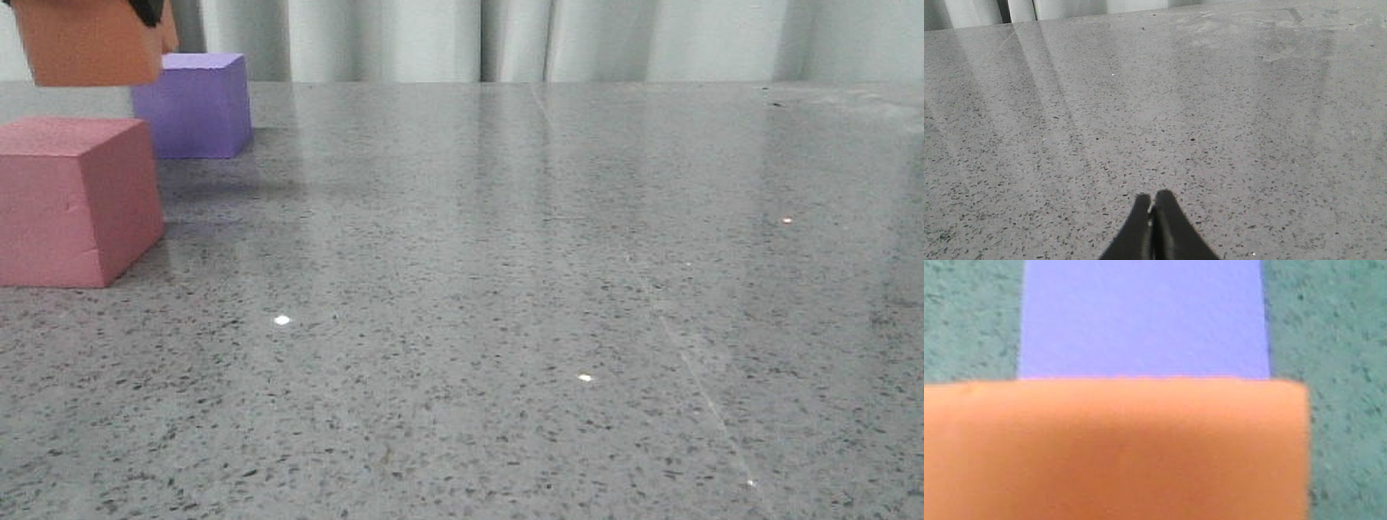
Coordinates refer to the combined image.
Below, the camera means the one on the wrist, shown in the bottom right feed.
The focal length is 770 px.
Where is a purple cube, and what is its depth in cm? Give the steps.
Pixel: (1145, 281)
Opposite edges: (1024, 279), (1262, 281)
Apparent span = sqrt((1262 - 1024)**2 + (281 - 279)**2) = 238 px
Physical span ~ 6.0 cm
Depth = focal length * physical span / apparent span = 770 * 6.0 / 238 = 19.4 cm
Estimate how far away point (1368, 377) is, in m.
0.25
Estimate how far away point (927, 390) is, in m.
0.09
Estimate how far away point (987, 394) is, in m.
0.09
